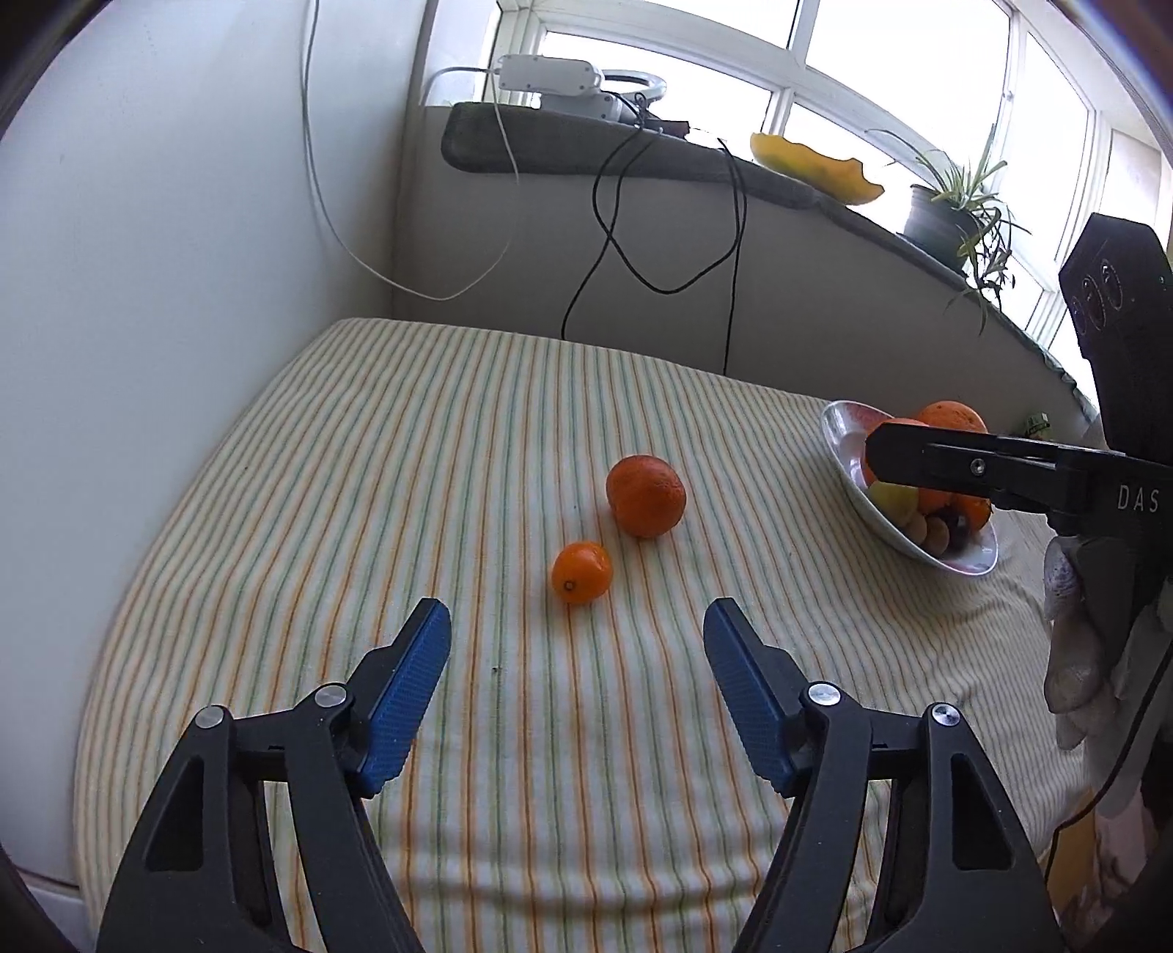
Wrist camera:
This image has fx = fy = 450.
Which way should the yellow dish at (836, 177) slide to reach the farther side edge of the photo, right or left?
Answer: left
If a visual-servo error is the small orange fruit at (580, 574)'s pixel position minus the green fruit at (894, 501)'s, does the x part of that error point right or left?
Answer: left
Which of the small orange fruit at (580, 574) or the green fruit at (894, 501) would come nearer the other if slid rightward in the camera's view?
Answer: the small orange fruit
